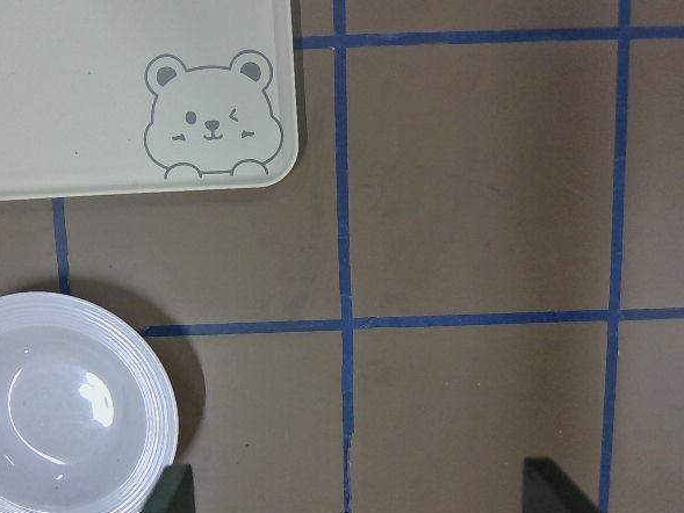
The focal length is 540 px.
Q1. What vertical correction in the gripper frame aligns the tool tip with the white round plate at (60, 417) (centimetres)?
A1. down by 9.4

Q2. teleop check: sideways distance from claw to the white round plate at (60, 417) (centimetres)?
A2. left by 23.9

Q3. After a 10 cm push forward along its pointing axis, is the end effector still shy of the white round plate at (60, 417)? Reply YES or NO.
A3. YES

